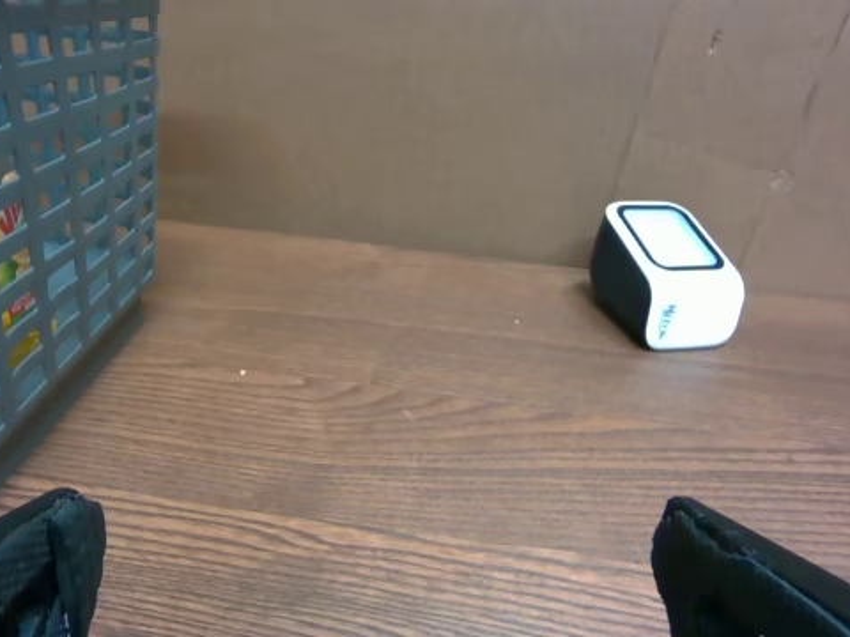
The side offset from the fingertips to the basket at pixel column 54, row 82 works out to 0.146 metres left.
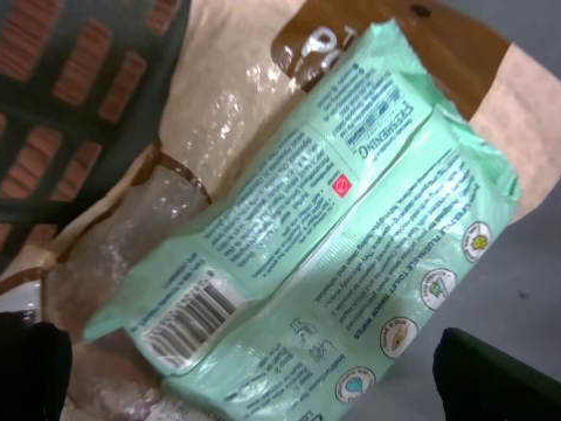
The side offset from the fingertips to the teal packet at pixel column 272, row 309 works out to 0.008 metres right.
